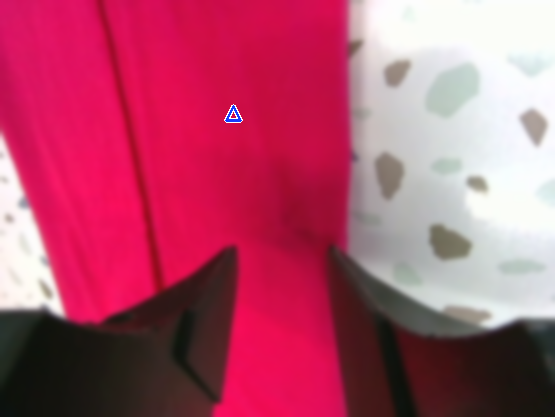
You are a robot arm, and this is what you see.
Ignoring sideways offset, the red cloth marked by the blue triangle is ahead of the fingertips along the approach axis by 0.050 meters.
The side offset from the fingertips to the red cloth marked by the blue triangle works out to 0.021 meters left.
